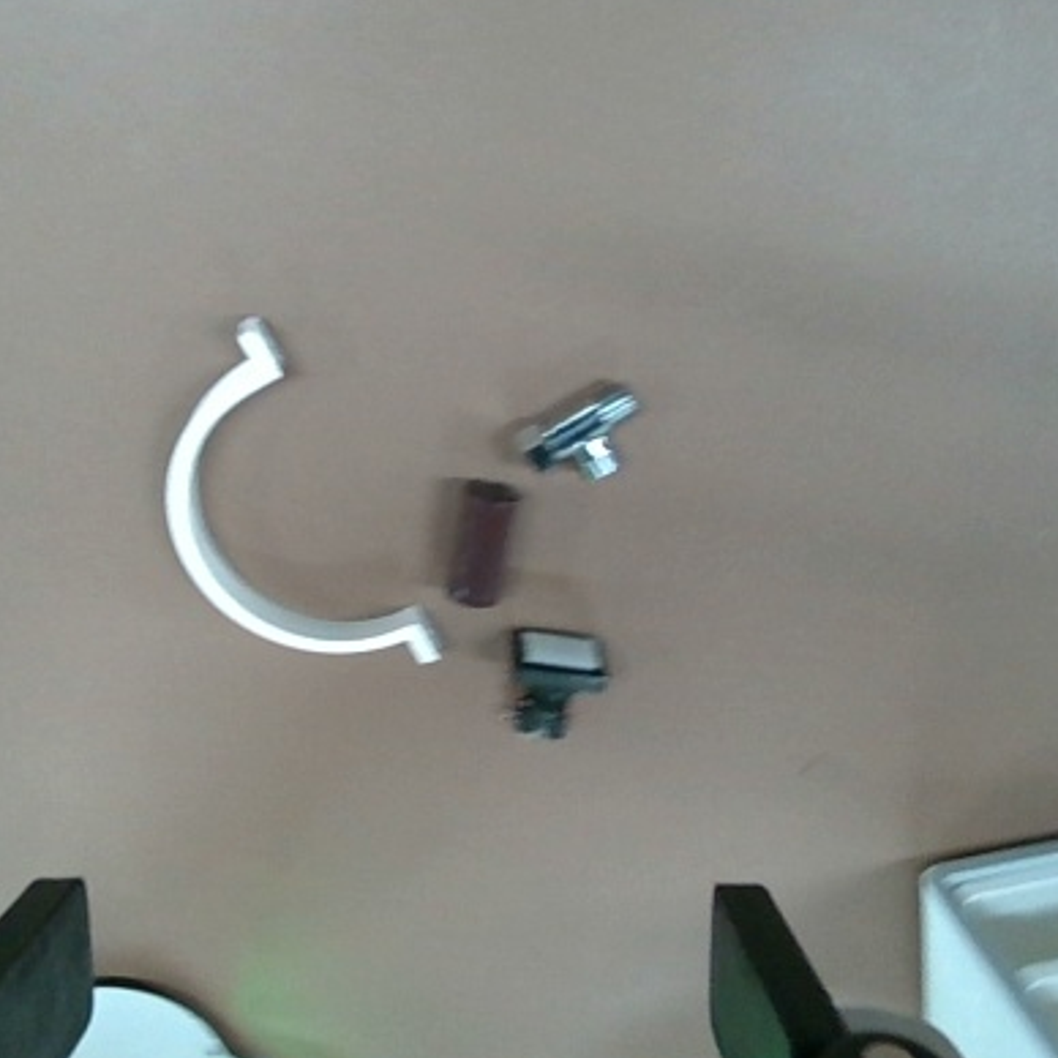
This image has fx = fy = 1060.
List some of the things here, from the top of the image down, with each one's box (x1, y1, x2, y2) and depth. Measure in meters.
- white curved plastic part: [164, 319, 442, 663]; 0.505 m
- dark brown cylinder: [447, 480, 521, 608]; 0.544 m
- black plastic part: [510, 627, 611, 739]; 0.585 m

